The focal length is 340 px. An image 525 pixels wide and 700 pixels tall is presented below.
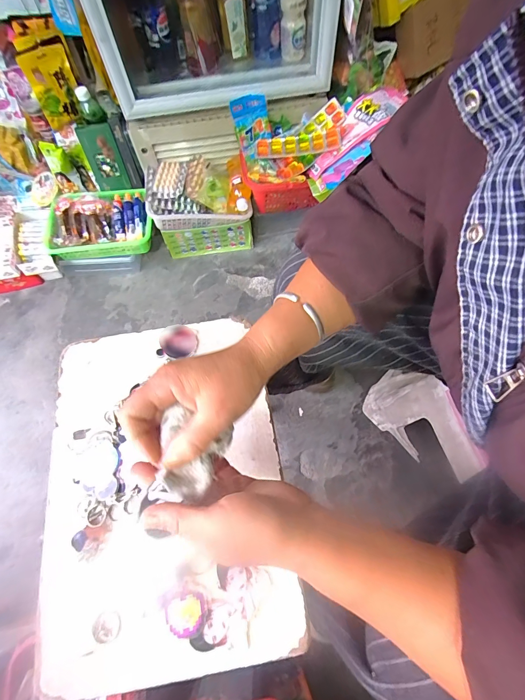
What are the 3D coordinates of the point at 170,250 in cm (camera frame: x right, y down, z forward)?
(-25.9, -28.2, 96.3)

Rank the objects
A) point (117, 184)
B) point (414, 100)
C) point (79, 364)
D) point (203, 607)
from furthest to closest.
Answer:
point (117, 184) → point (79, 364) → point (203, 607) → point (414, 100)

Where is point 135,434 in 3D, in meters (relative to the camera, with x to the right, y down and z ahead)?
(-0.091, 0.060, 0.244)

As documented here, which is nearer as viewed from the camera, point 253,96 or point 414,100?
point 414,100

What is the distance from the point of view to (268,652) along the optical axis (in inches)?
11.23

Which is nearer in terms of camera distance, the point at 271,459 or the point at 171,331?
the point at 271,459

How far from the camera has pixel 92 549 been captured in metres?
0.318

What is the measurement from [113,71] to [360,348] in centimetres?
83.0

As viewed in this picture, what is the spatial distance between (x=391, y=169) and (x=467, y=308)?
134 mm

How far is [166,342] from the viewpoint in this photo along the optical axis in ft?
1.328

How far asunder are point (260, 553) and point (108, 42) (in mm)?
955

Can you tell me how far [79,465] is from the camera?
34.9 cm

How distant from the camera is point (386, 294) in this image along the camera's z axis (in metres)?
0.300

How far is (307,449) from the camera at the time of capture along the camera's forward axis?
2.475 feet

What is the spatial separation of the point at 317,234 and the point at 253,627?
1.136 feet

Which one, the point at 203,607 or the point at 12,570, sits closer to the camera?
the point at 203,607

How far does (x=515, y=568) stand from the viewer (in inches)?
8.38

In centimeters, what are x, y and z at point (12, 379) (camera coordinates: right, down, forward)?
(-61.7, 7.3, 83.9)

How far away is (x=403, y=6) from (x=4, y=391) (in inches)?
52.08

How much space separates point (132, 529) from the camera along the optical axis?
1.080 feet

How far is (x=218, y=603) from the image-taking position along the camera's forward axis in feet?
0.987

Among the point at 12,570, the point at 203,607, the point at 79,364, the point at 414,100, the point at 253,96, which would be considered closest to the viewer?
the point at 414,100

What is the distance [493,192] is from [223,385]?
19.6 cm
